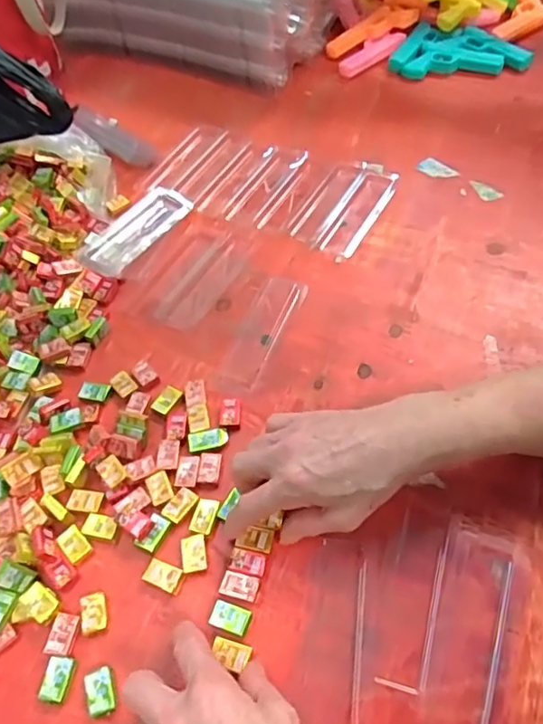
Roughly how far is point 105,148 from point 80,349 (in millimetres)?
289

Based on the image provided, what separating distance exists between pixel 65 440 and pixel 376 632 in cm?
27.9

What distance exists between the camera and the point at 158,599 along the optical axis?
1.279 feet

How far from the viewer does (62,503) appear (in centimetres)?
43.6

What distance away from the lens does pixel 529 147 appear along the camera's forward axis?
2.065 feet

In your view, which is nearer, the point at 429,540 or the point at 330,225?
the point at 429,540

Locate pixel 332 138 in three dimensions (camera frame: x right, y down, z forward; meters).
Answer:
(0.075, -0.264, 0.679)

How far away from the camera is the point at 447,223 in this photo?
0.57 metres

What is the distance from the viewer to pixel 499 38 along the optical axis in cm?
73.6

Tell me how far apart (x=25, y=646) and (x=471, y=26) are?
85.3cm

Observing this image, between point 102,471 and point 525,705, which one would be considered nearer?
point 525,705

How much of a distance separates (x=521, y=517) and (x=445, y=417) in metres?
0.11

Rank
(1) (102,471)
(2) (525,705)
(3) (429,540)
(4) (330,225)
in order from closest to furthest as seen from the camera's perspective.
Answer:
(2) (525,705) < (3) (429,540) < (1) (102,471) < (4) (330,225)

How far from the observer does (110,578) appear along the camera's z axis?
40.1 centimetres

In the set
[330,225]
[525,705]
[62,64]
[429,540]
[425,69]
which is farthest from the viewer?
[62,64]

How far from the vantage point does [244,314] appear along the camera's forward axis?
0.54m

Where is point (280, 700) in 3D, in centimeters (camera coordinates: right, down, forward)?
(0.5, 18.7, 30.3)

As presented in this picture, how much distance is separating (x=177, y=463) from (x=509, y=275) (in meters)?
0.35

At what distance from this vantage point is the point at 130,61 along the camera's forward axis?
83.1cm

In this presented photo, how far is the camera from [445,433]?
1.143 ft

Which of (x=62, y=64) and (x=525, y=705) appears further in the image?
(x=62, y=64)

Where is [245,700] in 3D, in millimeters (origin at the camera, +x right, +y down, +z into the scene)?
(-13, 179, 291)

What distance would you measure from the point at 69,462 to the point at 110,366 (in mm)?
109
